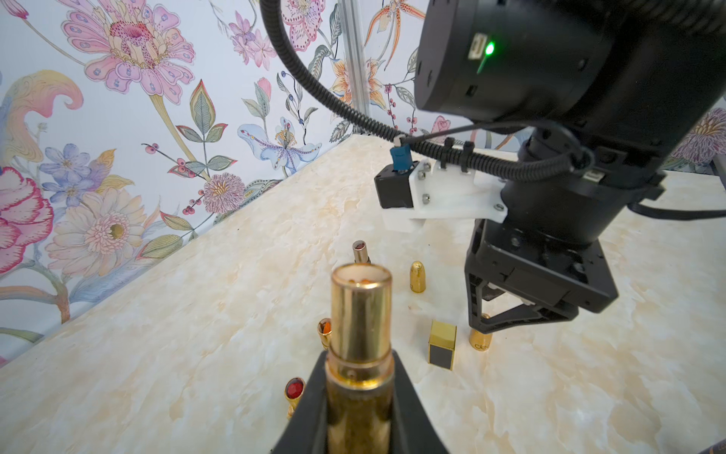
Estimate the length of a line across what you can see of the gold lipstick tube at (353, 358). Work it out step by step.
Actual size ≈ 1.7 cm
Endpoints: (326, 358), (393, 358)
Size in the image = 393 - 326 = 67 px
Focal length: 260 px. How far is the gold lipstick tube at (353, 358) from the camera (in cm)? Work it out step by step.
Distance = focal length · actual size / size in the image = 260 · 1.7 / 67 = 6.6 cm
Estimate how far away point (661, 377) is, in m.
0.219
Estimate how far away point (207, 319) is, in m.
0.338
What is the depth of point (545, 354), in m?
0.246
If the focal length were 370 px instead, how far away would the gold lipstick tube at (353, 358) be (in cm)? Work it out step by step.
Distance = focal length · actual size / size in the image = 370 · 1.7 / 67 = 9.4 cm
